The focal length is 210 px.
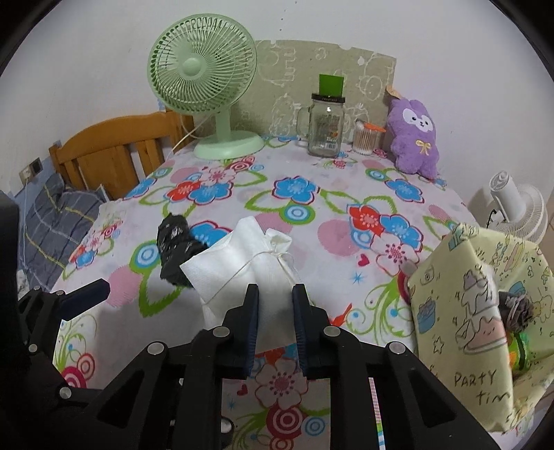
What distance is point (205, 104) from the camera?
0.329 m

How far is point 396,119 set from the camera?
1.290 feet

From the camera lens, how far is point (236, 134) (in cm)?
48.9

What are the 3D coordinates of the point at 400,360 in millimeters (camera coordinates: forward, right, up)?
(57, 44, -44)

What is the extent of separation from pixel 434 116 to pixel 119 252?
0.783 m

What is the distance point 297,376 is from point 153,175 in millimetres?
447

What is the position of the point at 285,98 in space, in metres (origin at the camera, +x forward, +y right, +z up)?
(0.478, 0.026, 0.369)

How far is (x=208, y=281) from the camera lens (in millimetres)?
131

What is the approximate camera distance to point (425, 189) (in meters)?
0.361

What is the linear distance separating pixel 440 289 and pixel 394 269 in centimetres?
8.9

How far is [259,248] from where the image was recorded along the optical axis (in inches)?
5.22

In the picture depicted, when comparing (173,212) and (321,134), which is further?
(321,134)

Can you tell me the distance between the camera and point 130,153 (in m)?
0.620

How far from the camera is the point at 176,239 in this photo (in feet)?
0.697

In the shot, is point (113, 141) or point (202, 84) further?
point (113, 141)

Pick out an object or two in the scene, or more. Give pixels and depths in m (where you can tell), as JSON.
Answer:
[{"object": "white drawstring pouch", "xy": [256, 273], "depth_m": 0.126}, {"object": "yellow cartoon-print storage bin", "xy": [464, 312]}, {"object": "flowered tablecloth", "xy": [312, 215], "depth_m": 0.286}]

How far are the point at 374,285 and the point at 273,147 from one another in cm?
39.6

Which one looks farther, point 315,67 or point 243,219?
point 315,67
